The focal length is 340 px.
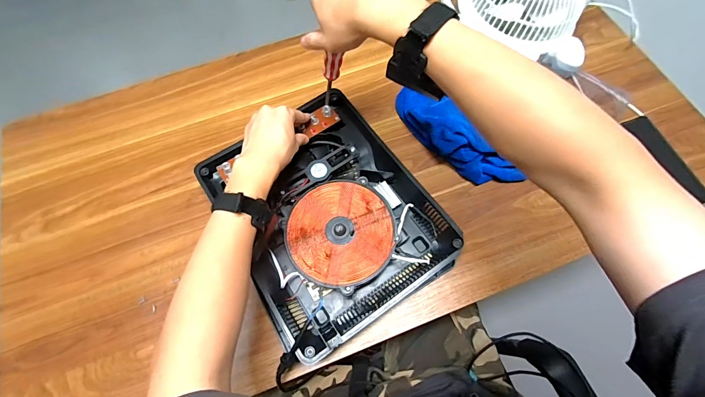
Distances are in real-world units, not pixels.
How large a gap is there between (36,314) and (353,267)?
482 mm

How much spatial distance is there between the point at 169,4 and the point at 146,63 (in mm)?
357

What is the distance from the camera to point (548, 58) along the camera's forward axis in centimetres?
64.2

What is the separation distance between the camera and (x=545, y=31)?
61.8cm

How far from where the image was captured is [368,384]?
0.660 metres

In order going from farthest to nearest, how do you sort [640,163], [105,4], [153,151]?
1. [105,4]
2. [153,151]
3. [640,163]

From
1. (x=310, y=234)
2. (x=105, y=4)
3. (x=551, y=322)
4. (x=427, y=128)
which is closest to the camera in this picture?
(x=310, y=234)

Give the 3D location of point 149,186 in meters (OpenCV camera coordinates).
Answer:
(-0.352, -0.020, 0.592)

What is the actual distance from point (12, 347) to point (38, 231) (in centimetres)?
17.5

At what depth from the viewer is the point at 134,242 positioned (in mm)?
554

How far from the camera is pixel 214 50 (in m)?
2.057

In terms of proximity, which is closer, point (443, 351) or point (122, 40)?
point (443, 351)

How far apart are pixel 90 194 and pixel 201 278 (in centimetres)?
40.5

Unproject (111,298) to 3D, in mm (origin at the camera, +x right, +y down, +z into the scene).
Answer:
(-364, 150, 516)

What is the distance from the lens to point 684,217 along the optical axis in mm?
232

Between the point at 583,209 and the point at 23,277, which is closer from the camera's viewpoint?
the point at 583,209

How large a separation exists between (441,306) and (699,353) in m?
0.306

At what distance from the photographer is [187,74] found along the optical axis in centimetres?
66.8

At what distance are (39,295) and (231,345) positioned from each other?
0.412 meters

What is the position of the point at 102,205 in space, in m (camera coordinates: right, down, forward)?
(-0.424, 0.011, 0.581)

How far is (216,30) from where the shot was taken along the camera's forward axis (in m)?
2.054

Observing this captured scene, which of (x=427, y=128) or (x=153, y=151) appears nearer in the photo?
(x=427, y=128)

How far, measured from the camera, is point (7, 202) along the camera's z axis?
57.5 centimetres
